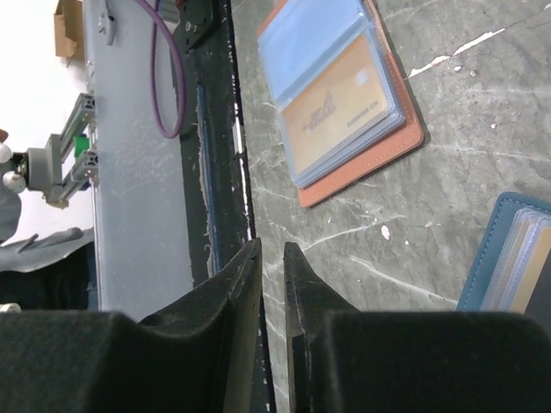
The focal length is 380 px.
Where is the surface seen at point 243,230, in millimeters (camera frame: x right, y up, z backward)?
(-28, -22, -347)

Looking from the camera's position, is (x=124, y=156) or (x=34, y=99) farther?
(x=34, y=99)

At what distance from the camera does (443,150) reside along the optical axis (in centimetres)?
19.7

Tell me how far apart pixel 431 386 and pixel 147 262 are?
0.548 m

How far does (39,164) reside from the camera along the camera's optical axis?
0.951 m

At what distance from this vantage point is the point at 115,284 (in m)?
0.664

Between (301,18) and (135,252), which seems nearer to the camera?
(301,18)

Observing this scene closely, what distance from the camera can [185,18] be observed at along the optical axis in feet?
1.374

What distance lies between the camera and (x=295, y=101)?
0.894 ft

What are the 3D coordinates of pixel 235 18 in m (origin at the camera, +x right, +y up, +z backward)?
(-0.038, 0.179, -0.359)

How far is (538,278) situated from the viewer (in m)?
0.148

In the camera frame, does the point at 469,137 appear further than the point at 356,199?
No

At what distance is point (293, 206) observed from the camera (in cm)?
29.2

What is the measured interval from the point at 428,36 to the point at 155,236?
411 millimetres

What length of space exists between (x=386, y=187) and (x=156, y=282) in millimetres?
378

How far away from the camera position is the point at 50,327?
0.033m

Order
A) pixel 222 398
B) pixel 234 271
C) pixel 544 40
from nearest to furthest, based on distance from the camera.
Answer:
pixel 222 398, pixel 234 271, pixel 544 40

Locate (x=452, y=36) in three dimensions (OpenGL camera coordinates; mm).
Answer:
(91, 88, -192)

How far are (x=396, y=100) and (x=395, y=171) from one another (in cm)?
4.0

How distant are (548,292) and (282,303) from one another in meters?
0.194

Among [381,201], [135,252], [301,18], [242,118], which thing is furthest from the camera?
[135,252]

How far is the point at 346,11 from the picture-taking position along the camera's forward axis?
0.778ft

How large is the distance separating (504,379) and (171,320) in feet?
0.189
